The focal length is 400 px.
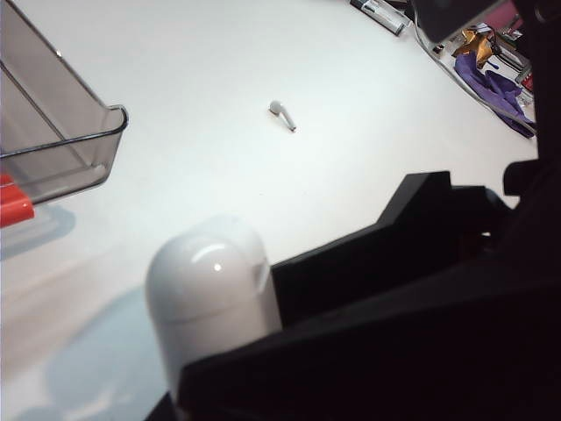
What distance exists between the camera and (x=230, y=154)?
0.38 metres

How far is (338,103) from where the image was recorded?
574 mm

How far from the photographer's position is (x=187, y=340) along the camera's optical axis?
6.8 centimetres

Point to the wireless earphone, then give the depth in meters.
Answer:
[280,109], 0.466 meters

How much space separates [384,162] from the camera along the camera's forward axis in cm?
51.7

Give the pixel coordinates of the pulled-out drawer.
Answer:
(61,139)

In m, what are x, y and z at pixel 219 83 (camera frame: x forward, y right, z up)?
(0.455, -0.078, 0.146)

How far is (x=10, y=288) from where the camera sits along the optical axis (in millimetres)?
214

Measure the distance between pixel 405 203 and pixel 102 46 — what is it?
15.25 inches

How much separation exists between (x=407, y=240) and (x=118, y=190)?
234 millimetres

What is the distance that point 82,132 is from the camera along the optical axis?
214 mm

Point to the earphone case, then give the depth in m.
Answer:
(209,293), 0.069 m

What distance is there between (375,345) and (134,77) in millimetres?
395

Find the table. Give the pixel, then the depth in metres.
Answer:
(351, 105), 0.589 metres

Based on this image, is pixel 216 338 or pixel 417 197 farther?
pixel 417 197

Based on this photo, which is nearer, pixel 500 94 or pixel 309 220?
pixel 309 220

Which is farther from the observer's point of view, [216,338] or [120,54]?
[120,54]

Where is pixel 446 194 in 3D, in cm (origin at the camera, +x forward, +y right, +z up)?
(12.6, 5.0, 0.5)

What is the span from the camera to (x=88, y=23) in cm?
41.2

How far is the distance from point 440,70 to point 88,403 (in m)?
1.01

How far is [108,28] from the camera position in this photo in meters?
0.42
